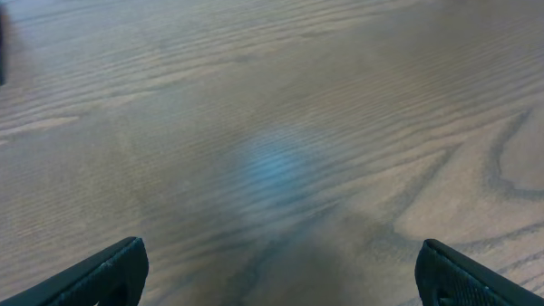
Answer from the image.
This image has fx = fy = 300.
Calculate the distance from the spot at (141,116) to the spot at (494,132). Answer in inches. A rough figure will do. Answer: 12 inches
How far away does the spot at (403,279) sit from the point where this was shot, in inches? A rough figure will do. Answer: 7 inches
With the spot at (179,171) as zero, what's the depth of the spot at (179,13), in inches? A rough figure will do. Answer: 5 inches
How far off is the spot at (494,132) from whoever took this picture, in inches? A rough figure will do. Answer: 9 inches
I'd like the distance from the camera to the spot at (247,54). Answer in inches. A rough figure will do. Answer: 12 inches
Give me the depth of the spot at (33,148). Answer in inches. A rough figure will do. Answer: 10 inches
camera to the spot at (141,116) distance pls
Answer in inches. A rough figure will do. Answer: 11 inches
